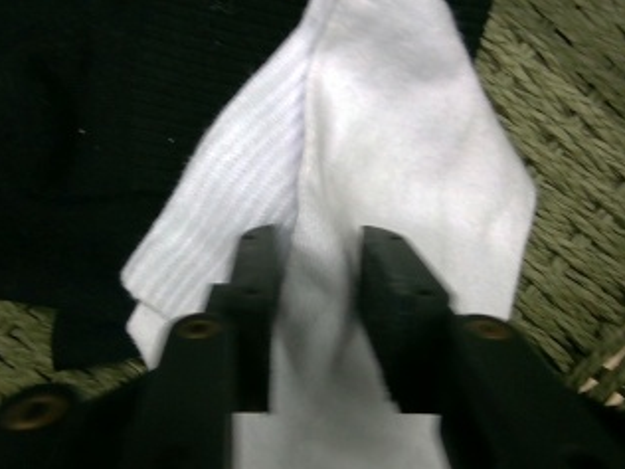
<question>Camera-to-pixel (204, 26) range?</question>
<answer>around 0.121 metres</answer>
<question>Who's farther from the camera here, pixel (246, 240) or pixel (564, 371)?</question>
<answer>pixel (564, 371)</answer>
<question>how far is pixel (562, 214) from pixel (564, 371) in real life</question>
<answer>around 0.053 metres</answer>
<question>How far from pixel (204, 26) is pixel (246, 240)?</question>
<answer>around 0.068 metres</answer>
